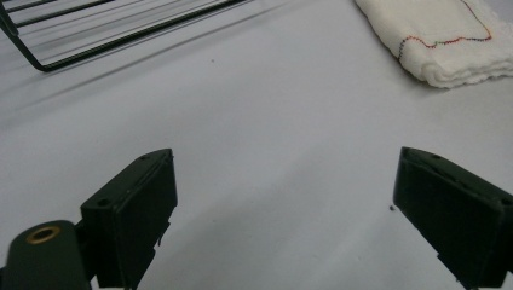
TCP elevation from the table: 0.034 m
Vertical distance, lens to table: 0.131 m
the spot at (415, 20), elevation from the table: 0.019 m
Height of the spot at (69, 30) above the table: 0.000 m
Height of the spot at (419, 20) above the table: 0.018 m
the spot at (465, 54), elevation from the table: 0.016 m
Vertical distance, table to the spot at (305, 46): 0.000 m
